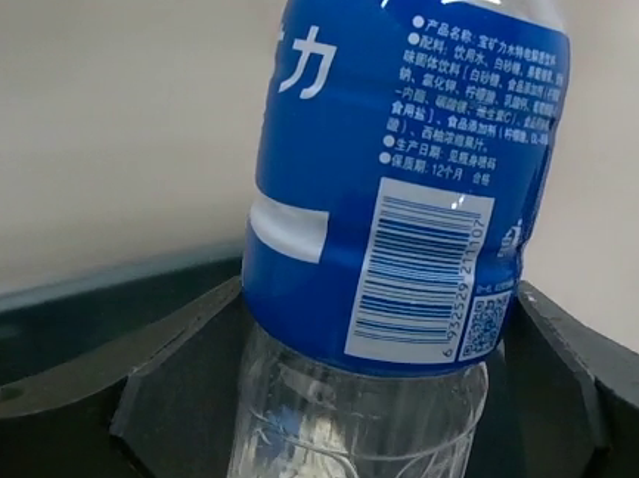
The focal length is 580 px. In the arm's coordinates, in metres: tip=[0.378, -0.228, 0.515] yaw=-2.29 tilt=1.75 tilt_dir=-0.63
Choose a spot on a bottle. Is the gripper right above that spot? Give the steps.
Bottle: at (397, 207)
Going straight down, the gripper lands at: (378, 292)
Offset right in the picture ≈ -0.015 m (as if seen from straight overhead; perspective puts the point's pixel right of the landing spot)
Offset up in the picture ≈ -0.021 m (as if seen from straight overhead; perspective puts the point's pixel above the landing spot)
Picture right, in the arm's axes = (cos(yaw), sin(yaw)) = (cos(-2.29), sin(-2.29)) = (-0.659, -0.752)
Picture up, in the arm's axes = (-sin(yaw), cos(yaw)) = (0.752, -0.659)
Move = offset right × picture right + offset up × picture up = -0.015 × (-0.659, -0.752) + (-0.021) × (0.752, -0.659) = (-0.006, 0.025) m
New position = tip + move = (0.378, -0.228) + (-0.006, 0.025) = (0.372, -0.203) m
Length of the move = √((-0.006)² + 0.025²) = 0.026 m
Lined up (within 0.02 m)? 0.026 ≥ 0.02, so no
